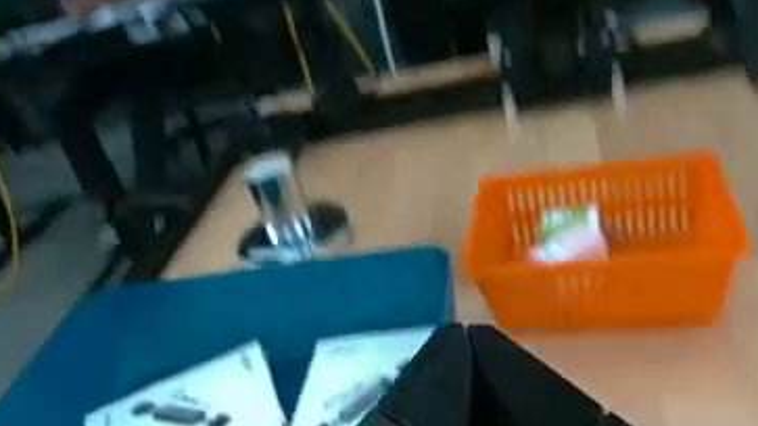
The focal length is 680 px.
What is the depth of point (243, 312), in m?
0.44
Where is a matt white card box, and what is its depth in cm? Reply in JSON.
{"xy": [199, 420], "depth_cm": 39.7}
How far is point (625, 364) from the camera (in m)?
0.38
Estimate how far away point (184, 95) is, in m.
2.83
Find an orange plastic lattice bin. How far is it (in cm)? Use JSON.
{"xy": [673, 224], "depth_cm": 45.4}
